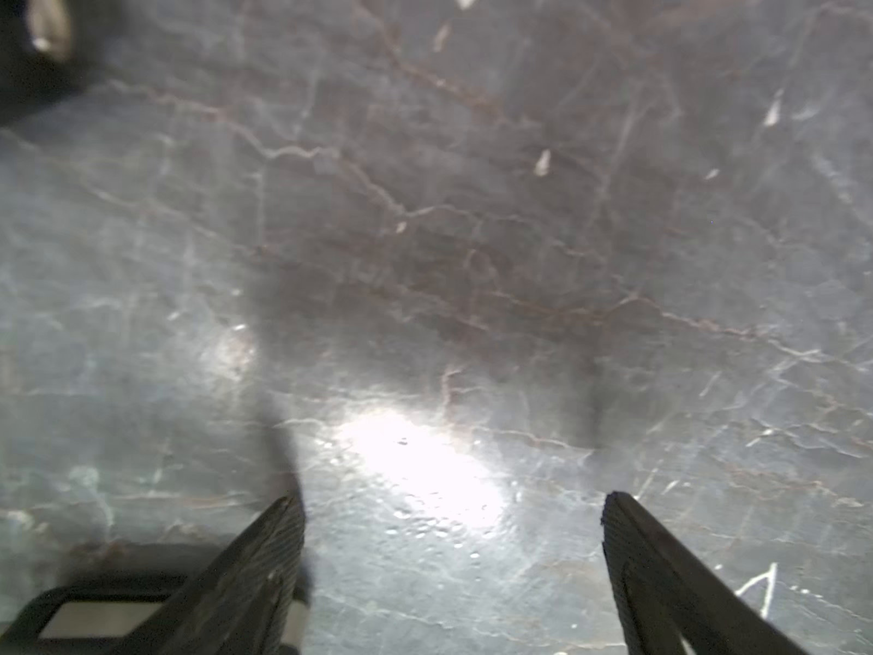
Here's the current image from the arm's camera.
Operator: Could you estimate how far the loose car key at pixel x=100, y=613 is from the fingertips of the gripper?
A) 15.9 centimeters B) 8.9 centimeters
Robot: B
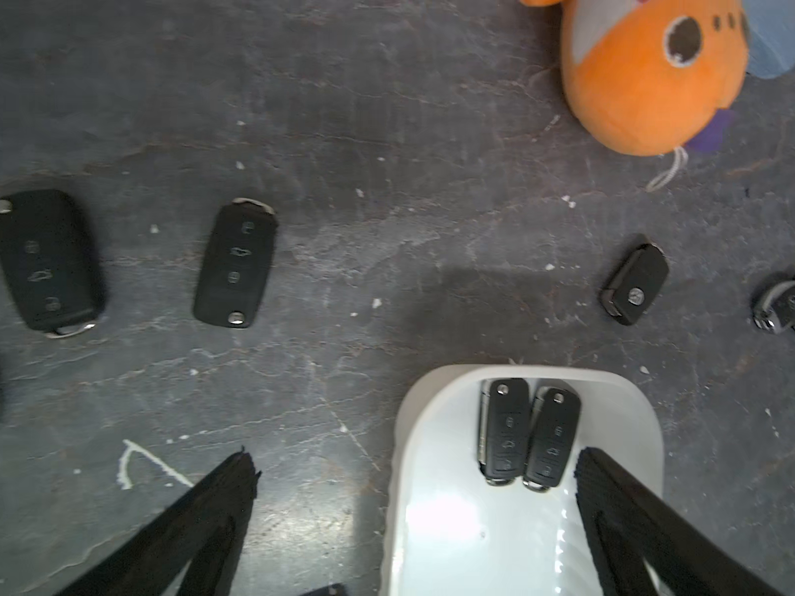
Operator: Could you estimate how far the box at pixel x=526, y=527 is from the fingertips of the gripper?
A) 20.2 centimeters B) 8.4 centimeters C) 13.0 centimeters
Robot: A
